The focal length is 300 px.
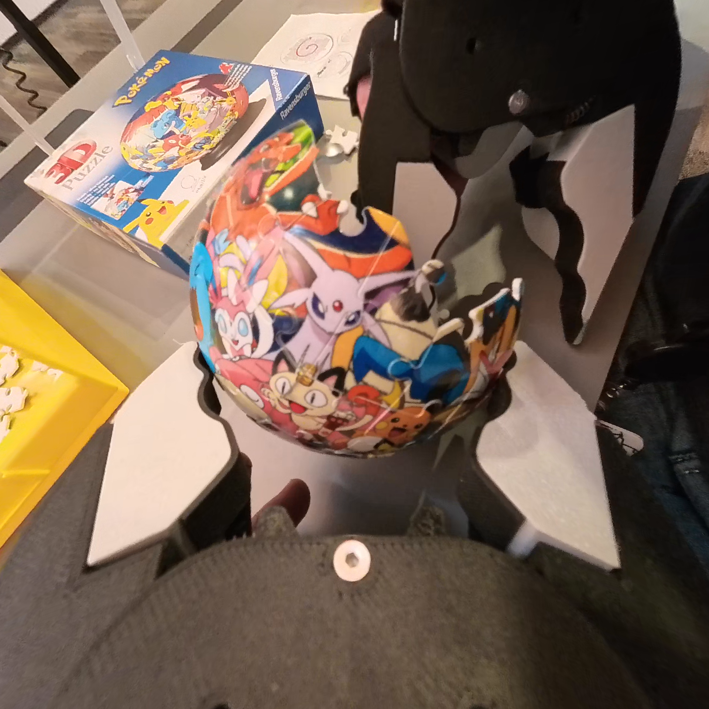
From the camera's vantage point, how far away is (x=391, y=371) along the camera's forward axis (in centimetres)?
7.2

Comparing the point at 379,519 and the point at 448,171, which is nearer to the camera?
the point at 448,171

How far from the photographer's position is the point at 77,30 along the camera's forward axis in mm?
2576

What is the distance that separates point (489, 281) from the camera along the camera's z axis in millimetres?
198

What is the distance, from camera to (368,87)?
0.372ft

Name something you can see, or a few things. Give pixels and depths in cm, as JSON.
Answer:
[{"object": "puzzle ball", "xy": [330, 337], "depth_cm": 6.9}]

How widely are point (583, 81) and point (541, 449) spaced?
11.6cm

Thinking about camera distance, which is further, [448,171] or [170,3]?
[170,3]

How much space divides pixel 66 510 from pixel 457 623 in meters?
0.07

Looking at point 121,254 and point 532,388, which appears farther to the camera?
point 121,254

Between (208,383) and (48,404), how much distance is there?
153mm

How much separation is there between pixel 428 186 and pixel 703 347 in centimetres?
13.1

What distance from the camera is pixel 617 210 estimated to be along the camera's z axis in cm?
11.8

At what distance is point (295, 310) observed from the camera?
69 millimetres

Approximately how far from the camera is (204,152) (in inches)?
9.22

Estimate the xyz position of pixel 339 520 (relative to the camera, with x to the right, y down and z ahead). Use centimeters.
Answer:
(-0.8, 9.2, 16.5)

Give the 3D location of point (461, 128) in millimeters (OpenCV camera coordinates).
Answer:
(36, -76, 101)

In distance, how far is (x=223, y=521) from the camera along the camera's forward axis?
0.227 ft
